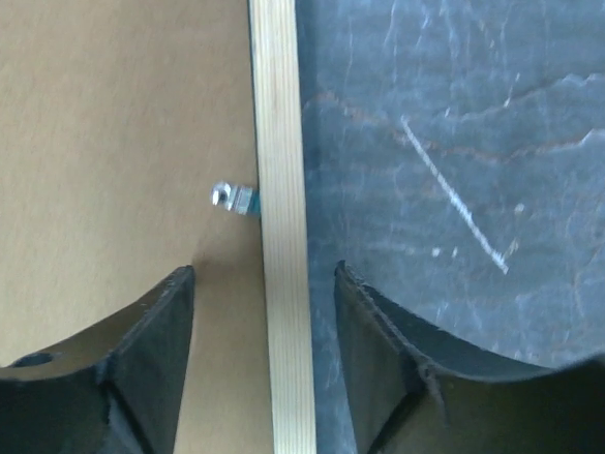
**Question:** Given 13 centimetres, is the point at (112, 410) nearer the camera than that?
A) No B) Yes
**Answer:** B

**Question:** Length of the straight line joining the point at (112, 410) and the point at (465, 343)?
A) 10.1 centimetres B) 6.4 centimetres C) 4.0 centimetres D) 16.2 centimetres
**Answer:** B

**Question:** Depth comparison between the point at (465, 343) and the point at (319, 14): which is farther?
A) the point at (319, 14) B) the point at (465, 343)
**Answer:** A

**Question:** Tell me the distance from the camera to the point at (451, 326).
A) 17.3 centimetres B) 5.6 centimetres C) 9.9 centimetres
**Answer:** A

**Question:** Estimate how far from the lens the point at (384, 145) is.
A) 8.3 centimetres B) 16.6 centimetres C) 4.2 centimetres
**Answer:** B

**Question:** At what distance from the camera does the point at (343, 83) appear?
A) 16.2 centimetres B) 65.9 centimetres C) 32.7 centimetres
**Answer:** A

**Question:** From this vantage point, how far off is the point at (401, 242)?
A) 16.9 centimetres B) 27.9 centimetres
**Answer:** A

